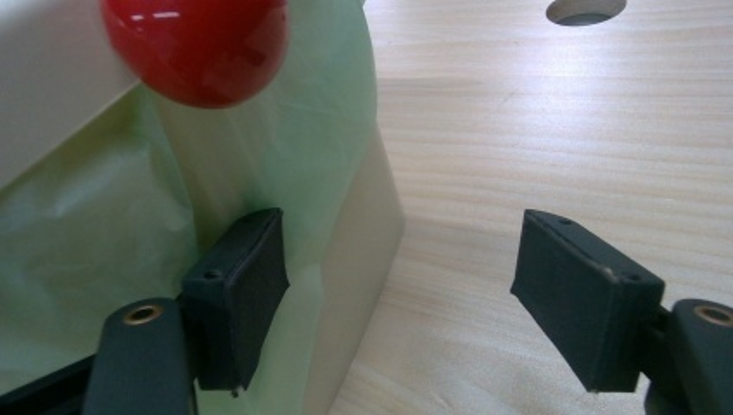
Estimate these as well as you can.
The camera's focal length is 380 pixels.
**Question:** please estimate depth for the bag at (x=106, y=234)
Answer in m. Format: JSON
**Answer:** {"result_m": 0.065}

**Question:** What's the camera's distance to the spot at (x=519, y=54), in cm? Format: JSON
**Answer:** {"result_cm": 25.5}

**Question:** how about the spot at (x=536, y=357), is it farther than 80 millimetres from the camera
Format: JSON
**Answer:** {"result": true}

